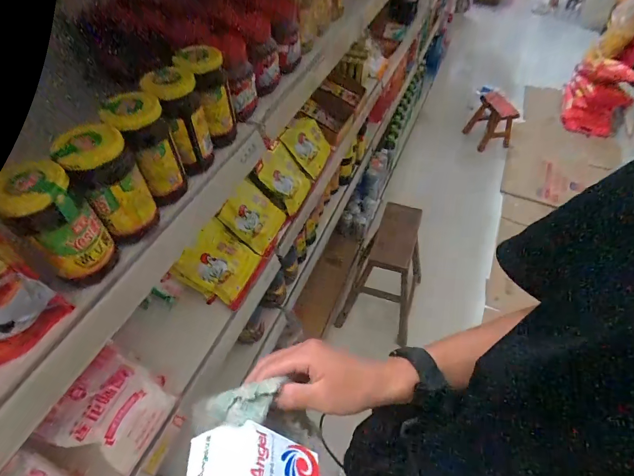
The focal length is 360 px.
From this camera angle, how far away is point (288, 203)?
36.08 inches

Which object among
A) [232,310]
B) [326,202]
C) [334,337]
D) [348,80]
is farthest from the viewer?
[334,337]

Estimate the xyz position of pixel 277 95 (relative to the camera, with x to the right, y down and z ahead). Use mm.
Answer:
(-113, -402, 1023)

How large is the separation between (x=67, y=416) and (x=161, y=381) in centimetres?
14.8

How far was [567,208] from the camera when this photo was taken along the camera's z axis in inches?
10.96

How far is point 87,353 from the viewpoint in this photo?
705mm

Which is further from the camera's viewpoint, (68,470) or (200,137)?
(68,470)

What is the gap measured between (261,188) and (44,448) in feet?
2.01

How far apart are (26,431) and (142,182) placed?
552 millimetres

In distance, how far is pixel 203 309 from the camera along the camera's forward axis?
2.520 feet

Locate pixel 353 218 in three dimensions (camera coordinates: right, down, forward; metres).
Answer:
(0.174, -0.091, 1.697)

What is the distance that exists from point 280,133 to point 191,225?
374 millimetres

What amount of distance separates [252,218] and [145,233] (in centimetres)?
42.7

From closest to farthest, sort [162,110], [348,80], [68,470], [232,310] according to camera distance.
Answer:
[162,110] → [68,470] → [232,310] → [348,80]

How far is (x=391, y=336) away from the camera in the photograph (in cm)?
181.8

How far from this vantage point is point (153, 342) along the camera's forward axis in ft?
2.47

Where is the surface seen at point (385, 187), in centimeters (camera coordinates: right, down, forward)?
(37.4, -27.9, 198.3)

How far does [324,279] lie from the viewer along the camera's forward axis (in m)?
1.66

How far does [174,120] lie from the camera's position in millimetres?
433

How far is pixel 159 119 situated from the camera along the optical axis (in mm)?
410

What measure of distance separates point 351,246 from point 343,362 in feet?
4.48

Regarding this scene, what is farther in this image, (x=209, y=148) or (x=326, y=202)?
(x=326, y=202)

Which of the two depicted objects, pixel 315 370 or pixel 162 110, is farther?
pixel 162 110
